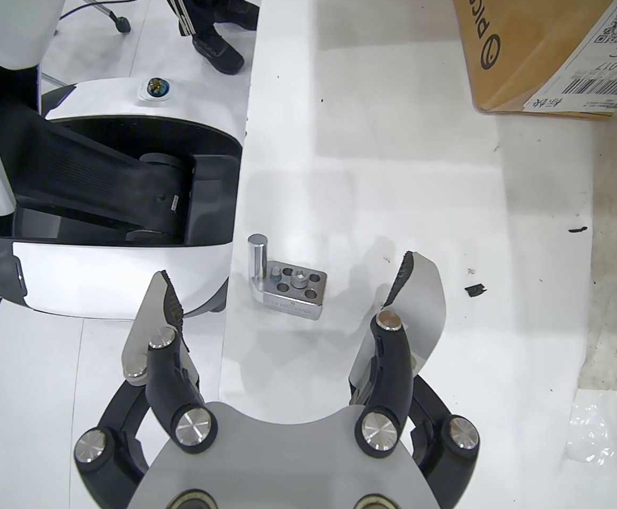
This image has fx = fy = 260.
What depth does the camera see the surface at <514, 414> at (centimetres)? approximately 13.6 cm
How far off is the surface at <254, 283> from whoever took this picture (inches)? approximately 5.2 in
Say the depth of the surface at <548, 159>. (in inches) approximately 6.1 in
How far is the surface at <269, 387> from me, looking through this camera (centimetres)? approximately 13.9 cm
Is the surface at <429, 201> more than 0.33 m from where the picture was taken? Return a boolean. false
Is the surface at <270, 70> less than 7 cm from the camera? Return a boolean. false
